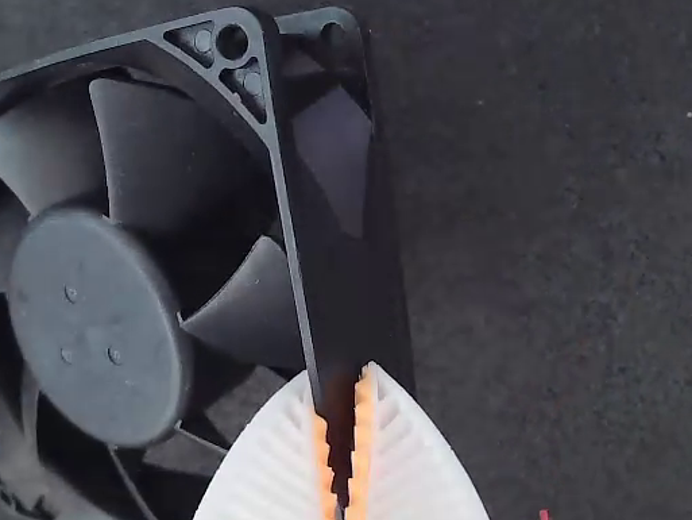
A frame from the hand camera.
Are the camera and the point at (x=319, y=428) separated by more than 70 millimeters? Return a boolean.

true

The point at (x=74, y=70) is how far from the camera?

139 millimeters

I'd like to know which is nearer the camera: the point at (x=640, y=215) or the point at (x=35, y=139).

the point at (x=35, y=139)

